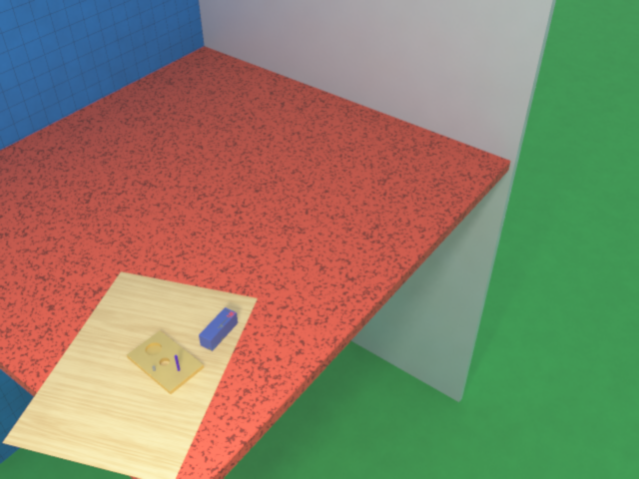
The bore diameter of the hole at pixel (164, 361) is 1.7 cm.
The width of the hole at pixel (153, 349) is 2.7 cm.
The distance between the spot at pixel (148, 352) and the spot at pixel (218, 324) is 12.4 cm.
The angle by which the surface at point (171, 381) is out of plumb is 89 degrees.
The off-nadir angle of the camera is 48 degrees.
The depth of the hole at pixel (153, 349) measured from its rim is 0.7 cm.
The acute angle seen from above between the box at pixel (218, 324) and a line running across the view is 59 degrees.
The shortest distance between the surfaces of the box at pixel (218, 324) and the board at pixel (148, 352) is 2.7 cm.
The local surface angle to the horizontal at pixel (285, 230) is 0 degrees.
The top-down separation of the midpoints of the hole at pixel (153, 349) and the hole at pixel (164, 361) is 3.5 cm.
